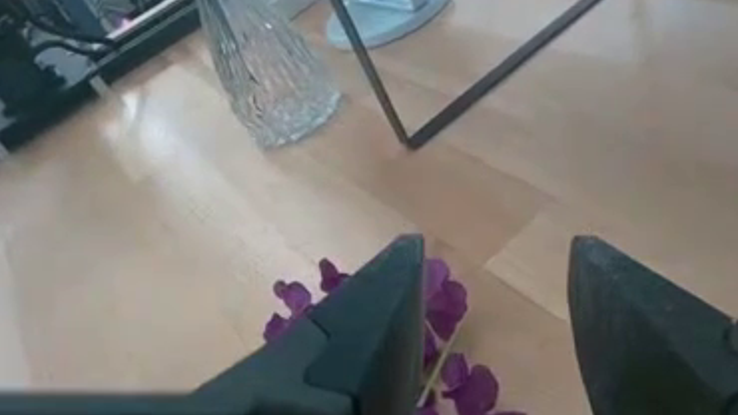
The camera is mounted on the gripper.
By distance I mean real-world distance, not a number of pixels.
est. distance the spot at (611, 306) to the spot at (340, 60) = 17.2in
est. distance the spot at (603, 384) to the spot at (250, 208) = 12.5in
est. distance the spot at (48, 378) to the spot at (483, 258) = 9.0in
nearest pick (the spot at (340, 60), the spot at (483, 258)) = the spot at (483, 258)
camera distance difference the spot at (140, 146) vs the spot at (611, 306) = 17.7in
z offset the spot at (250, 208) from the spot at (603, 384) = 11.8in
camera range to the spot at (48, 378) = 13.6in
